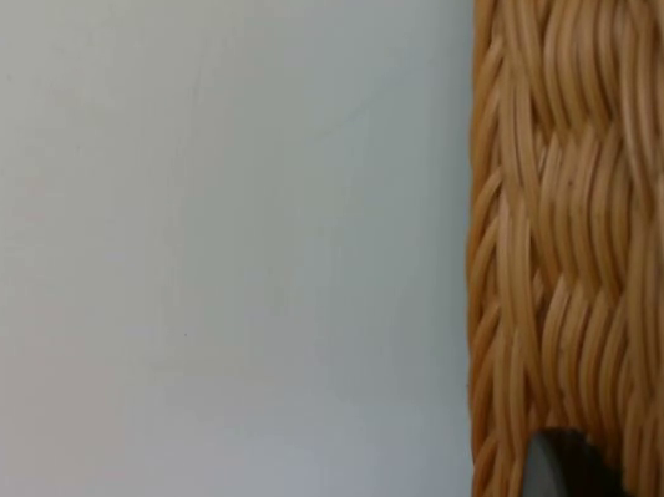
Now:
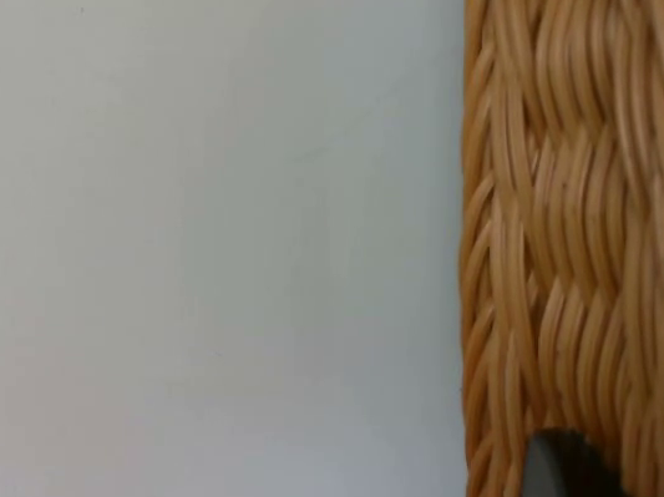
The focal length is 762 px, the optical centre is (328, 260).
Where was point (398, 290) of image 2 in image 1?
[369, 268]
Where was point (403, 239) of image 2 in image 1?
[373, 217]
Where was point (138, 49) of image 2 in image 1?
[97, 20]
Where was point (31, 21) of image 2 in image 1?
out of view
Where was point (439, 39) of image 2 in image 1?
[408, 12]
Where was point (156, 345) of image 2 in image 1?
[121, 326]
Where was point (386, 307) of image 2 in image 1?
[357, 285]
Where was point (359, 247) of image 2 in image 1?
[329, 224]
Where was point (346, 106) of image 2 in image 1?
[315, 80]
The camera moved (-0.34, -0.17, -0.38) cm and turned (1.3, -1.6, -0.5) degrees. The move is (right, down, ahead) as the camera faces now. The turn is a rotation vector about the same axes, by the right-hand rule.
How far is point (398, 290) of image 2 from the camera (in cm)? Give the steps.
In image 1: (369, 268)
Lens distortion: small
Corrected for the turn = (369, 268) rotated by (-1.3, 1.6, 0.5) degrees = (390, 286)
Parallax in x = 390 − 398 = -8 px, too small to triangulate
Depth by eye ≈ 28.4 cm
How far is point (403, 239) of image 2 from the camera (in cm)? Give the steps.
In image 1: (373, 217)
Lens distortion: small
Corrected for the turn = (373, 217) rotated by (-1.3, 1.6, 0.5) degrees = (395, 235)
Parallax in x = 395 − 403 = -8 px, too small to triangulate
Depth by eye ≈ 28.5 cm
